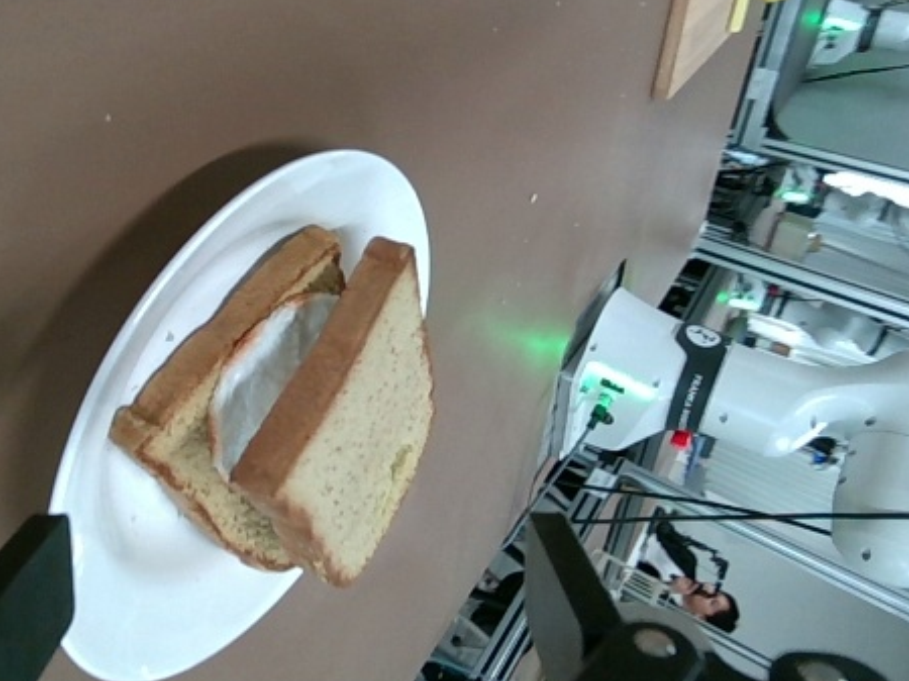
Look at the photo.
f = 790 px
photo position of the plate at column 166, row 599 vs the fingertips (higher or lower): Lower
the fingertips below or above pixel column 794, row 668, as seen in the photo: Above
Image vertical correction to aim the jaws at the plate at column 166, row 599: Down
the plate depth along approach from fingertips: 14.6cm
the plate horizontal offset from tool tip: 6.5cm left
